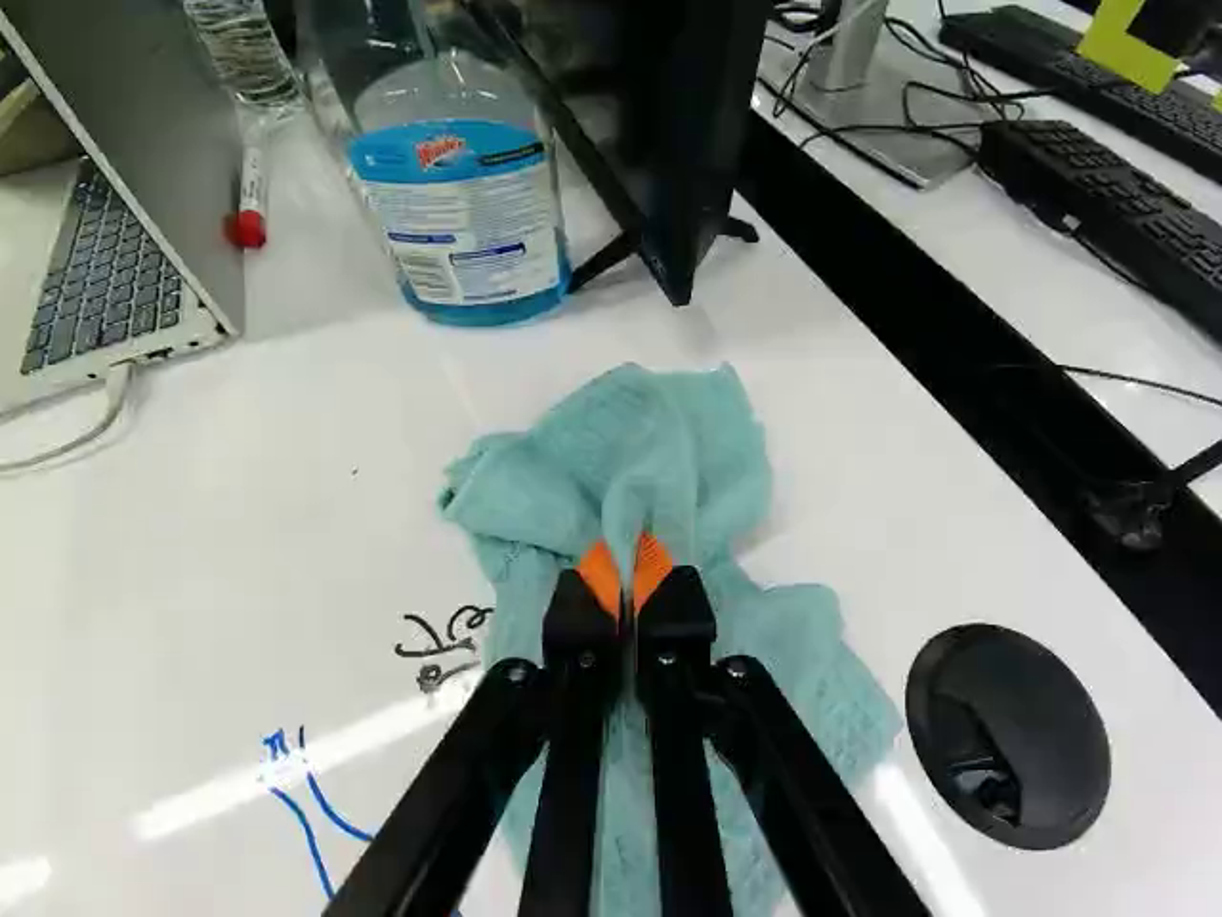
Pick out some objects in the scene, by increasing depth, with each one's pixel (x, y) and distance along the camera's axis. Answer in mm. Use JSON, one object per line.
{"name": "black monitor", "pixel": [652, 100], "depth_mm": 206}
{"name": "clear plastic bottle", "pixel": [457, 165], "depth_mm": 221}
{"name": "white charging cable", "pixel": [119, 377], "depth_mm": 273}
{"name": "red marker", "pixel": [247, 228], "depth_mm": 339}
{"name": "clear plastic bottle", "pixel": [247, 56], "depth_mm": 396}
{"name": "silver monitor stand", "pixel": [860, 77], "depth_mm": 430}
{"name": "black cable", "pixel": [980, 88], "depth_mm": 430}

